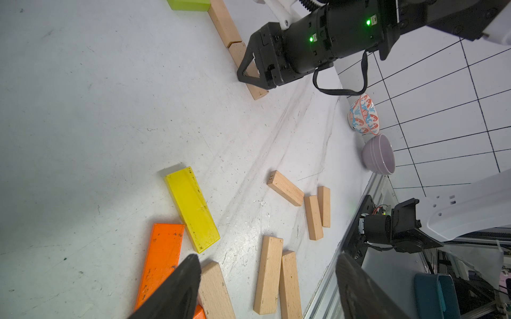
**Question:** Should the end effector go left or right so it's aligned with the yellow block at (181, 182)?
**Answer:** From what I can see, left.

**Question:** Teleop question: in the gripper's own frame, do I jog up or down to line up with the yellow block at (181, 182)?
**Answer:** You'd move down.

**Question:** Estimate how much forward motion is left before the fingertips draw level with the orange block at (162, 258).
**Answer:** 5.4 cm more.

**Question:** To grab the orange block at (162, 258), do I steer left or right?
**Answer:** My answer: left.

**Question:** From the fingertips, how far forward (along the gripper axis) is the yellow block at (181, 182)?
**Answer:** It's 10.7 cm.

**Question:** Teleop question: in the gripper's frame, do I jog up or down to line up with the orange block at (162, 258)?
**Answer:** Go down.

